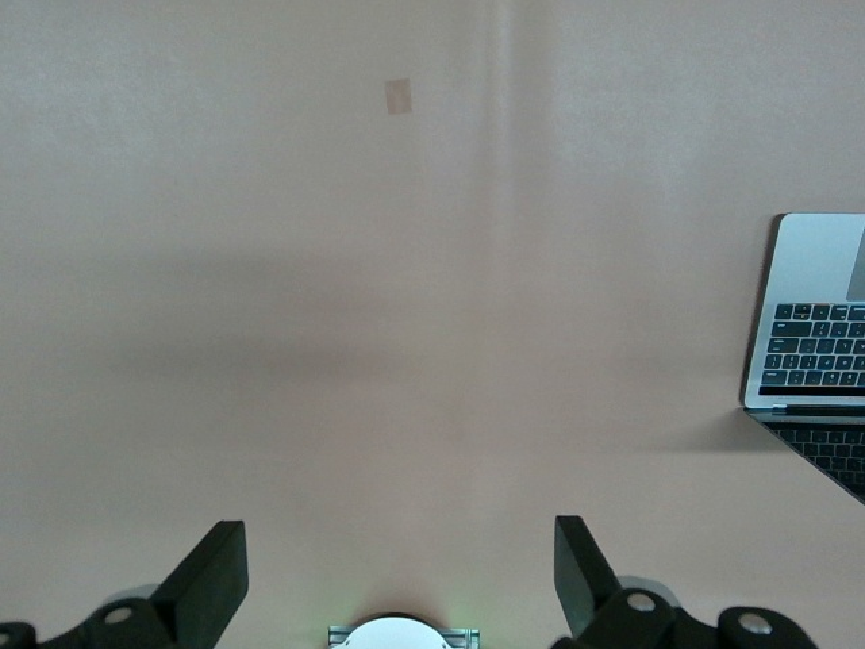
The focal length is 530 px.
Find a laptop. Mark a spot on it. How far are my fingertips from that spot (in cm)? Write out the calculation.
Where the fingertips would meet: pixel (403, 528), depth ≈ 16.4 cm
Laptop: pixel (803, 391), depth ≈ 56.5 cm
Ahead = object depth − fingertip depth = 56.5 − 16.4 = 40.1 cm
Right of the fingertips ≈ 41.0 cm
Down from the fingertips ≈ 0.4 cm
Total distance = √(ahead² + right² + down²) = √(40.1² + 41.0² + 0.4²) = 57.4 cm
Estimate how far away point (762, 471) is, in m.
0.60
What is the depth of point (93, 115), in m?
0.49
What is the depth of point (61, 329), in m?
0.55
